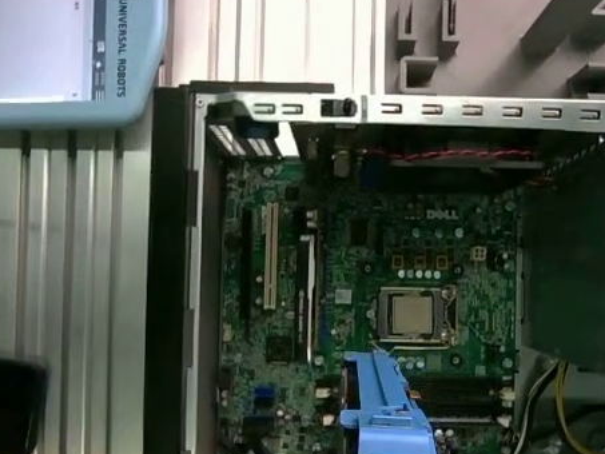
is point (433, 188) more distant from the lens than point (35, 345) nope
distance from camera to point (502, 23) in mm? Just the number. 455
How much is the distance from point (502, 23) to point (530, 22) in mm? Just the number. 25
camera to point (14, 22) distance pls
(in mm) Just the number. 461
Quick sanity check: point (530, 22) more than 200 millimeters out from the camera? yep
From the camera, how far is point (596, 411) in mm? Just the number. 417
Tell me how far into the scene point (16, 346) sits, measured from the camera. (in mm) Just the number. 468
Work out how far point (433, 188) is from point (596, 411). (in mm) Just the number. 241
